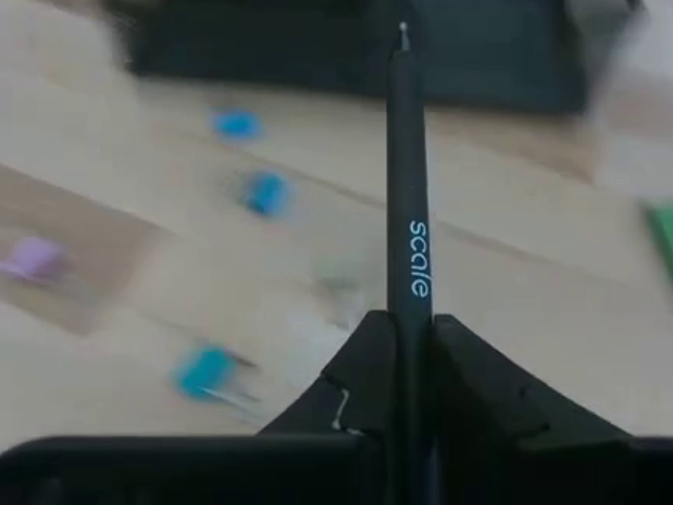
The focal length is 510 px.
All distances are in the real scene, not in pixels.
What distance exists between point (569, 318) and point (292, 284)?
98mm

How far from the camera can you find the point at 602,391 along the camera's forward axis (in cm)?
16.1

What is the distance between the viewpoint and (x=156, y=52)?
233mm

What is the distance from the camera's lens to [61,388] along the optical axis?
0.16 meters

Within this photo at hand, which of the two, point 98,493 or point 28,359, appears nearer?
point 98,493

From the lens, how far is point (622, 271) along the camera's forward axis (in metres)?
0.18

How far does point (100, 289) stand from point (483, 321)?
13.2 cm

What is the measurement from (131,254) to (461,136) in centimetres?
14.0

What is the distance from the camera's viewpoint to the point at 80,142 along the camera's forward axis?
20.9 centimetres

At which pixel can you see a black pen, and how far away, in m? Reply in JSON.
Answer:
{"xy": [405, 197], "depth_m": 0.109}

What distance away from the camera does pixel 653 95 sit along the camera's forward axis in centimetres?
23.0

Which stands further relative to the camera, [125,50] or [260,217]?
[125,50]

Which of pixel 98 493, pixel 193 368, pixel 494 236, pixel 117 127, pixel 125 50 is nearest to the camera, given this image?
pixel 98 493

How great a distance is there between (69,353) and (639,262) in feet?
0.67

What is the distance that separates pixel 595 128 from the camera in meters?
0.22

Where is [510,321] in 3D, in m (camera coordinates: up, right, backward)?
(-0.024, 0.060, -0.173)

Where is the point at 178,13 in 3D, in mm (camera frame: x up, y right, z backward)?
(115, -76, -245)

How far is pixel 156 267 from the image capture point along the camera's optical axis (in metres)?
0.18
